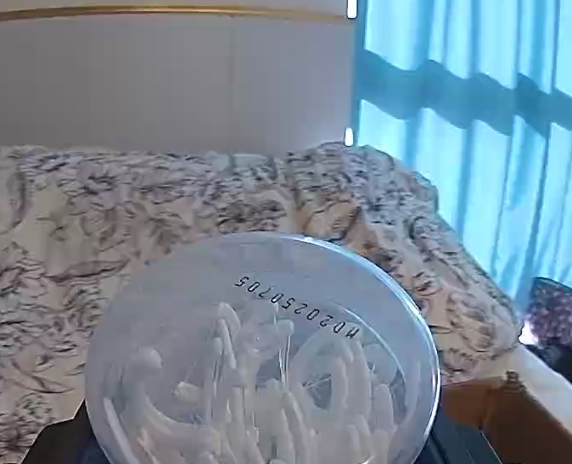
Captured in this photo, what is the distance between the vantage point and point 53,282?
2.428 ft

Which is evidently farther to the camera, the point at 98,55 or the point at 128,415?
the point at 98,55

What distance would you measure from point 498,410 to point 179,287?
503 millimetres

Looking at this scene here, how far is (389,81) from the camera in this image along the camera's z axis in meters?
1.501

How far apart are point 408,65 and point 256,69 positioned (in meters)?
0.502

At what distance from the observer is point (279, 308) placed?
96mm

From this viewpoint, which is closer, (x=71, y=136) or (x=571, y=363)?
(x=71, y=136)

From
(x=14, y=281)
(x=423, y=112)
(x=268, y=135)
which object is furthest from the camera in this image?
(x=423, y=112)

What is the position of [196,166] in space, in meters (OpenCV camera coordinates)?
(-0.158, -0.116, 0.914)

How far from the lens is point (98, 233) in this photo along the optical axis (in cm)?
79.4

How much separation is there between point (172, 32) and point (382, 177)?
2.122 feet

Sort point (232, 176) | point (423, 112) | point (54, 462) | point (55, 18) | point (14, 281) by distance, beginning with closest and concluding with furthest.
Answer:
1. point (54, 462)
2. point (14, 281)
3. point (232, 176)
4. point (55, 18)
5. point (423, 112)

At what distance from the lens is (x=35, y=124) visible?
45.88 inches

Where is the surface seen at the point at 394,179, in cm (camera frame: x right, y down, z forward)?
(21.1, -10.2, 100.3)

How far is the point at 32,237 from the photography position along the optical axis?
776 millimetres

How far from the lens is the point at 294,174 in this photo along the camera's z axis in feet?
3.041

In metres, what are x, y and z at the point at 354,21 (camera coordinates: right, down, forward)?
(0.191, -0.575, 1.346)

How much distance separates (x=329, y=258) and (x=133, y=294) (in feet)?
0.128

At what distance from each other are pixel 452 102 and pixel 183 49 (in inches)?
33.78

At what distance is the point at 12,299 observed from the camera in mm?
703

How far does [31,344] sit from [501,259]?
166.6cm

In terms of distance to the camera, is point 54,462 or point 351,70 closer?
point 54,462

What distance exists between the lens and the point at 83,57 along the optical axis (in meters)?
1.159
